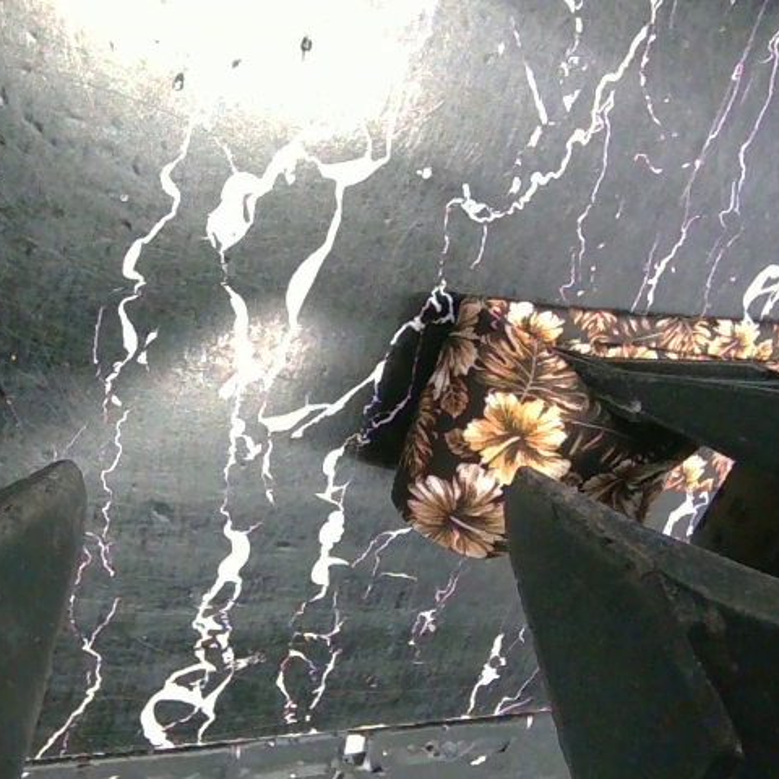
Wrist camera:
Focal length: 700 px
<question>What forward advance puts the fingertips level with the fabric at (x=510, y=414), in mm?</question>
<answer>It's 35 mm.</answer>
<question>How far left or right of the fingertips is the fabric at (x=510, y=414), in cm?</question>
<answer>It's 5.8 cm to the right.</answer>
